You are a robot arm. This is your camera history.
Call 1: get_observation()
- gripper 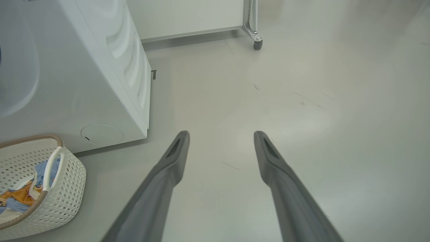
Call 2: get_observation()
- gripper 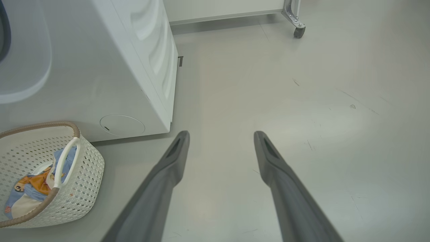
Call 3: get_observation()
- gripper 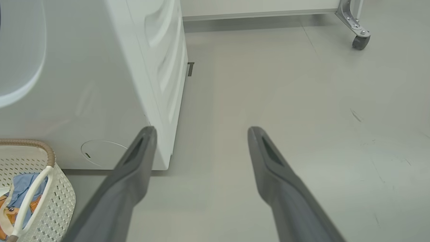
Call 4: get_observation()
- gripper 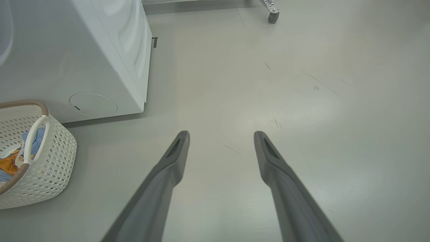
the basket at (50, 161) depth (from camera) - 0.342 m
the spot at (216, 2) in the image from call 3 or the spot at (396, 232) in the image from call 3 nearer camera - the spot at (396, 232) in the image from call 3
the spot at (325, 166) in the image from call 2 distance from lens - 0.410 m
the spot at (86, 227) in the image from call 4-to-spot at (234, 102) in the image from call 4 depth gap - 0.189 m
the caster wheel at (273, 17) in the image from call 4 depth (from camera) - 0.776 m
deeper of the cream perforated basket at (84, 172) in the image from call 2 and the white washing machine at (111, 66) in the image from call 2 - the cream perforated basket
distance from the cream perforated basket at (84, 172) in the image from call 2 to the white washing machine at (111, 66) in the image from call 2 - 0.242 m
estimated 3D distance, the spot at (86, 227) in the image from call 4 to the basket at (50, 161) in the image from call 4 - 0.165 m
